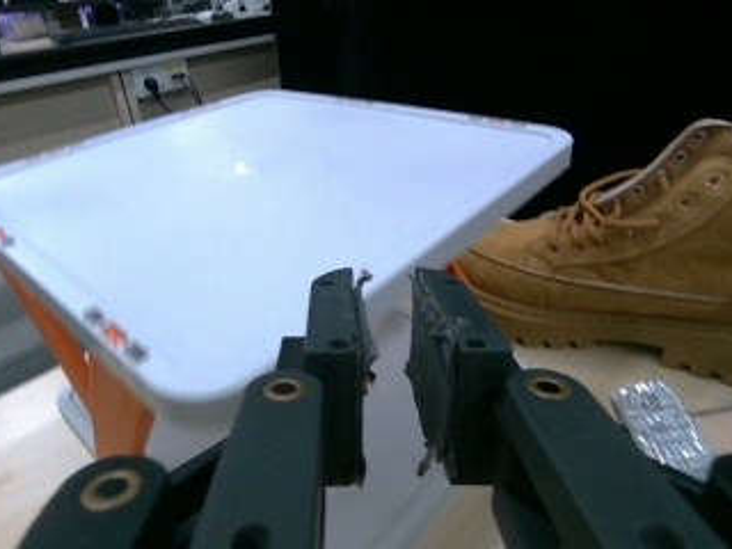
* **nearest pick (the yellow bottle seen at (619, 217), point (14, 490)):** Not found
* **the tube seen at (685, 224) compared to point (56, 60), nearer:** Not in this picture
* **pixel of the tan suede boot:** (687, 261)
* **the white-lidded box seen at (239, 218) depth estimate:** 8.1 in
